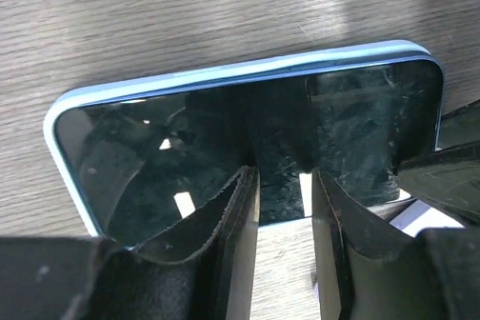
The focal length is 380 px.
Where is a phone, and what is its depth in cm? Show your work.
Location: (146, 148)
Edges: (61, 173), (439, 114)
Size in the image = √((439 - 61)² + (173 - 114)²) = 383 px
Physical size ≈ 14.9 cm
Depth = focal length · physical size / size in the image = 380 · 14.9 / 383 = 14.8 cm
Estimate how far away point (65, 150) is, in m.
0.134
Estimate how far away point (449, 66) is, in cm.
16.5
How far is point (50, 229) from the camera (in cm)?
16.1
